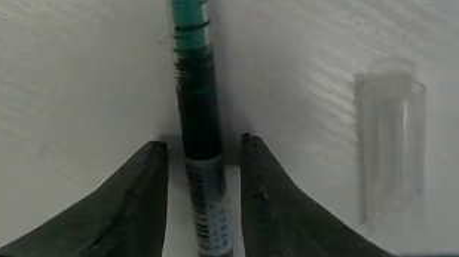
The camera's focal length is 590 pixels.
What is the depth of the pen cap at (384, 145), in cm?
15.2
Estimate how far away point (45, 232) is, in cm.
8.7
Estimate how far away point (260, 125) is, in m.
0.15
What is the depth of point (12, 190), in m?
0.15
